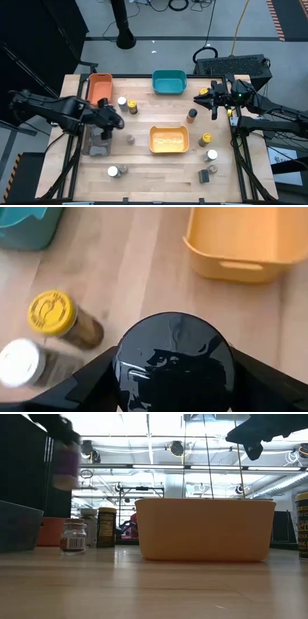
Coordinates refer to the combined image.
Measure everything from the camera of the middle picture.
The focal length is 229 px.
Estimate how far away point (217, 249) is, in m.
0.34
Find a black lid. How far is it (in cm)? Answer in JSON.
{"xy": [174, 375], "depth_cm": 7.8}
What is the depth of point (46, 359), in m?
0.23
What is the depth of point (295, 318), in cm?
30.3
